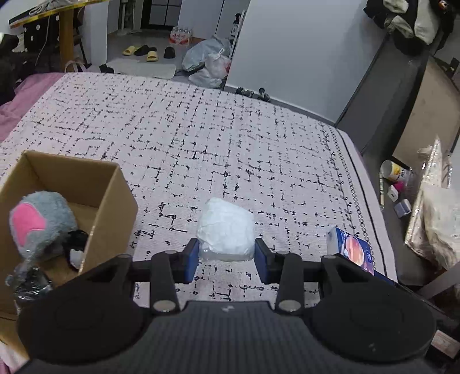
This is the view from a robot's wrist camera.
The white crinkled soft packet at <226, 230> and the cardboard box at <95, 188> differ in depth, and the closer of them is the white crinkled soft packet.
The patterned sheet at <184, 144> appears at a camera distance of 37 centimetres.
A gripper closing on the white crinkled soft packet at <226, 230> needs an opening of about 4 centimetres.
